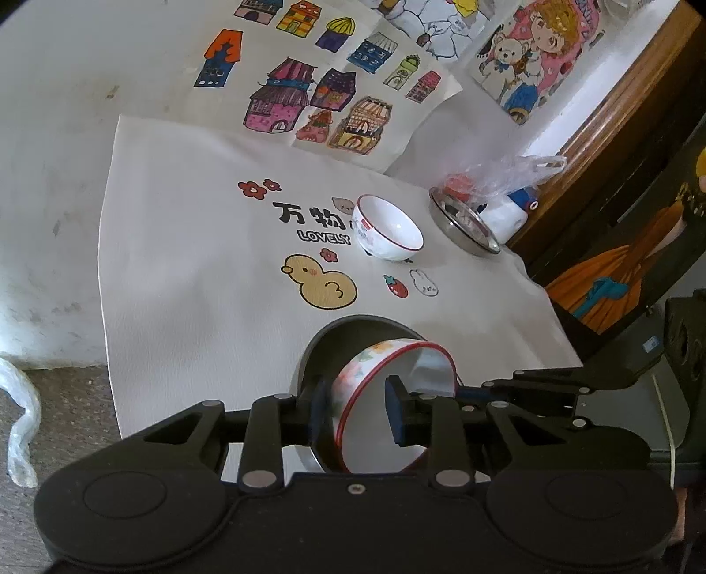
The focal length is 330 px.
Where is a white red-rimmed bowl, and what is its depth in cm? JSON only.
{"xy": [373, 234], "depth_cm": 33.4}
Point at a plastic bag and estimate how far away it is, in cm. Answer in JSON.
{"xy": [489, 180], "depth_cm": 57.2}
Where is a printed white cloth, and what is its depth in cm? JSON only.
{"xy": [216, 228], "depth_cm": 26.2}
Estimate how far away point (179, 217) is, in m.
0.244
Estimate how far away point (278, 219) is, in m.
0.316
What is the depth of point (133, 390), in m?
0.147
